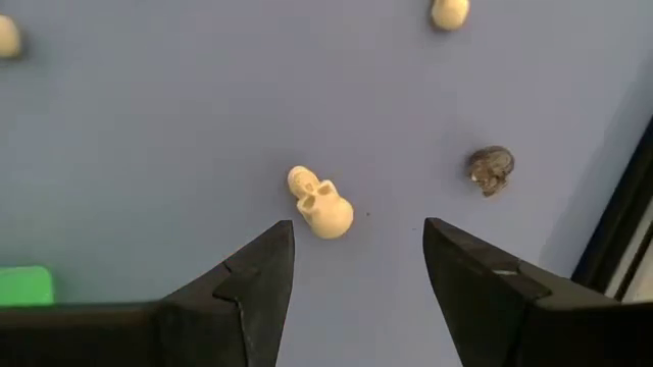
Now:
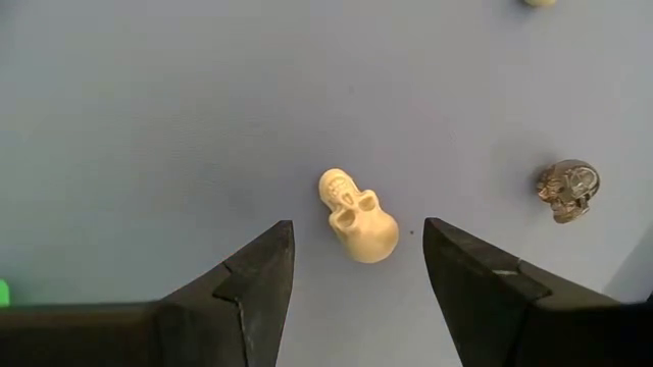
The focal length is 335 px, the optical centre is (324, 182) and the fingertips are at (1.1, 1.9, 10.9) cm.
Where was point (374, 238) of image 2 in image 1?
[333, 217]
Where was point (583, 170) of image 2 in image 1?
[499, 153]
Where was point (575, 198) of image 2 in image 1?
[495, 175]
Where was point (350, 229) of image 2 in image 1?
[312, 211]
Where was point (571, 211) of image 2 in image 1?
[494, 186]
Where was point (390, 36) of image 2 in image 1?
[333, 60]
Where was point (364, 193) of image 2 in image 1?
[323, 182]
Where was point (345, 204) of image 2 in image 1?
[307, 191]
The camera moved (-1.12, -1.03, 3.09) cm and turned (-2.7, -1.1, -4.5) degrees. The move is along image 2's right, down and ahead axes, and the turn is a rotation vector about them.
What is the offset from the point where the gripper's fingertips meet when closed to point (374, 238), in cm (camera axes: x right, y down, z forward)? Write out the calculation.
Match in image 1: (333, 217)
Lens distortion: small
With the camera's turn undone = (333, 217) rotated by (2.7, 1.1, 4.5) degrees = (337, 202)
Parallax in x = 337 - 374 = -37 px
Pixels from centre = 337 - 324 = 13 px
Depth = (focal length * move right - pixels from centre * move ahead) / parallax = (335 * (-1.12) - 13 * 3.09) / (-37) = (-375.2 - 40.17) / (-37) = -415.37 / (-37) = 11.2 cm
Right of the camera = (x - centre x) * depth / focal length = (374 - 324) * 11.2 / 335 = 1.7 cm
Down from the camera = (y - centre y) * depth / focal length = (238 - 182) * 11.2 / 335 = 1.9 cm
From the fingertips = (right, down, depth) - fingertips = (1.7, 1.9, 11.2) - (1.1, 1.9, 10.9) = (0.6, 0.0, 0.3) cm
Between the fingers? yes
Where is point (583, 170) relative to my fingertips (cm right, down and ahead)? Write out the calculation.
Match in image 1: (499, 153)
Lens distortion: small
With the camera's turn undone = (499, 153) rotated by (2.7, 1.1, 4.5) degrees = (510, 151)
Parallax in x = 510 - 583 = -73 px
Pixels from centre = 510 - 324 = 186 px
Depth = (focal length * move right - pixels from centre * move ahead) / parallax = (335 * (-1.12) - 186 * 3.09) / (-73) = (-375.2 - 574.74) / (-73) = -949.94 / (-73) = 13.0 cm
Right of the camera ≈ 10.2 cm
Down from the camera ≈ -0.5 cm
From the fingertips = (right, down, depth) - fingertips = (10.2, -0.5, 13.0) - (1.1, 1.9, 10.9) = (9.1, -2.4, 2.1) cm
Between the fingers? no
